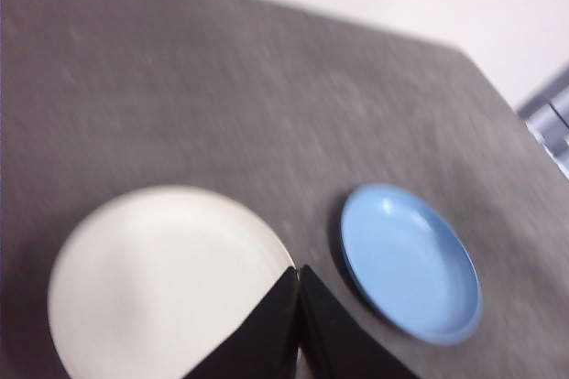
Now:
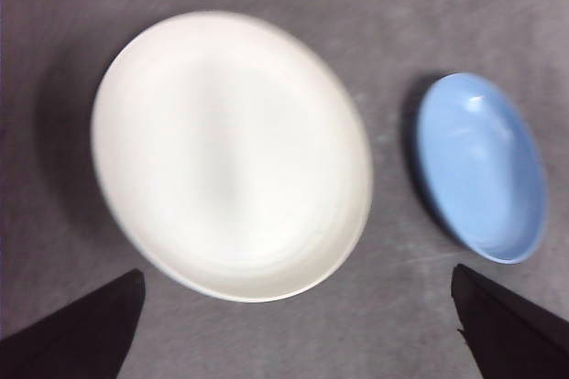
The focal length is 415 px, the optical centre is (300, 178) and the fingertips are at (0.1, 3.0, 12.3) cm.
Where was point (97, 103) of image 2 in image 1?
[51, 289]
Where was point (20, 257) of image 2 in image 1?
out of view
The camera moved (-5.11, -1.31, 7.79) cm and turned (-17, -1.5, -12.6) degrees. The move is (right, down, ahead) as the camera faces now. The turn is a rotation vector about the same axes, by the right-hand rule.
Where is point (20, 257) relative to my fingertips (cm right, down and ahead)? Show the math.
Match in image 1: out of view, so can't triangulate
Depth by eye ≈ 21.7 cm
Right of the camera = (x - centre x) · depth / focal length = (20 - 300) · 21.7 / 415 = -14.6 cm
Down from the camera = (y - centre y) · depth / focal length = (257 - 178) · 21.7 / 415 = 4.1 cm
Offset = (right, down, depth) - fingertips = (-14.6, 4.1, 21.7) - (0.1, 3.0, 12.3) = (-14.7, 1.1, 9.4) cm
Between the fingers? no
